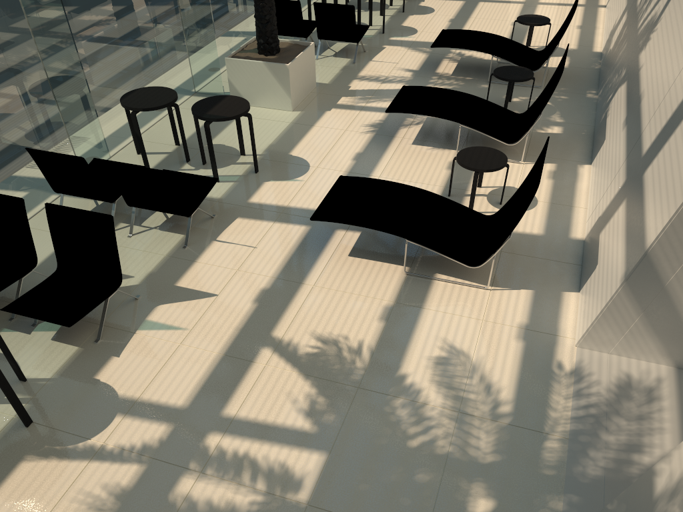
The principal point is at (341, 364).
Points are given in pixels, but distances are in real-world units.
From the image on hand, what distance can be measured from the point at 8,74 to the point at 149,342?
3.33 meters

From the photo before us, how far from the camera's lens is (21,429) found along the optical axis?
14.6ft

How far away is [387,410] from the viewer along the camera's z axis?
454 centimetres

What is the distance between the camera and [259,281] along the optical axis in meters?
5.71

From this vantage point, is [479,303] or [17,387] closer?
[17,387]

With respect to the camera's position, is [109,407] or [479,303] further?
[479,303]

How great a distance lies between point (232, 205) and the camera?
6720mm

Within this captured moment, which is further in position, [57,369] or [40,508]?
[57,369]

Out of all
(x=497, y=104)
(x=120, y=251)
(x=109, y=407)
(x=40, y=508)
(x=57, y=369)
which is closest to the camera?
(x=40, y=508)

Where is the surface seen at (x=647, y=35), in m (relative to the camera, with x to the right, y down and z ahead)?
(3.70, -3.97, 7.03)

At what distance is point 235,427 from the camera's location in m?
4.44

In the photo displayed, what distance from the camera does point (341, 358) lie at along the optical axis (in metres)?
4.95

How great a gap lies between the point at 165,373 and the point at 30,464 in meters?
1.20

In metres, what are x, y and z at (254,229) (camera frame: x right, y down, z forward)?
(-0.95, -1.47, 6.36)

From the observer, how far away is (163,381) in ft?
15.7

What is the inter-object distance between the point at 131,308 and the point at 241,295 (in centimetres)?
103

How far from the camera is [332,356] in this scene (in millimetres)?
4972

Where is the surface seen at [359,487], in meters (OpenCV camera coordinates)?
(0.13, 0.86, 4.06)

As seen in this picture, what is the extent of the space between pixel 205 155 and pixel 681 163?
5588 mm

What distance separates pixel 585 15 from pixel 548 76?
3.58m

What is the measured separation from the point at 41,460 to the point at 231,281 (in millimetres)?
2393

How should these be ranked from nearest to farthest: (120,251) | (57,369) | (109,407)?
(109,407)
(57,369)
(120,251)

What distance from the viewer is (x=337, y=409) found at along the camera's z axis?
456 cm
